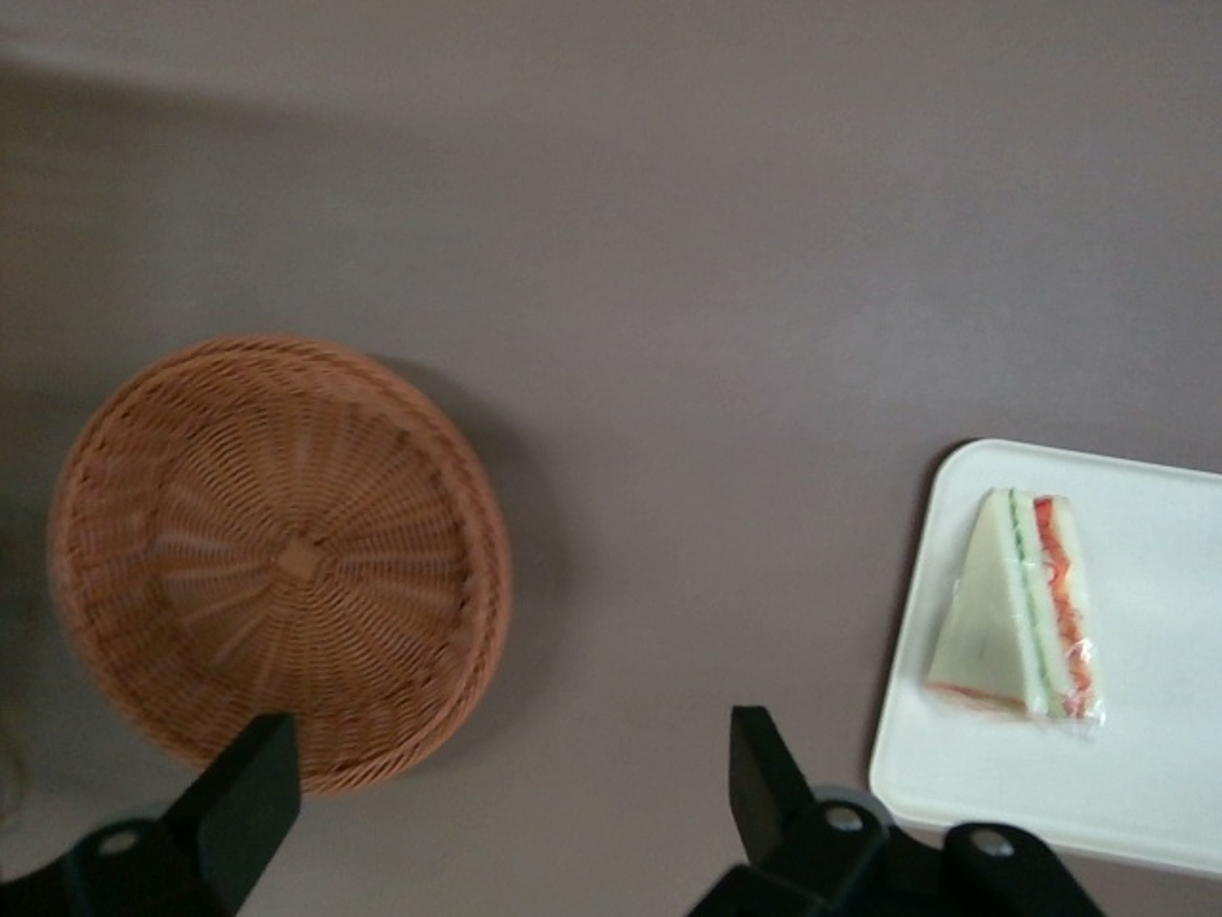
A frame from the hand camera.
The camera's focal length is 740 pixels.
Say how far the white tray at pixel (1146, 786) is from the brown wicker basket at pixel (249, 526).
~62.4 centimetres.

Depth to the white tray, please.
~49.1 centimetres.

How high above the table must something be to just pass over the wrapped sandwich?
~2.8 centimetres.

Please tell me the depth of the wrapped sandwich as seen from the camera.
~46.9 centimetres.

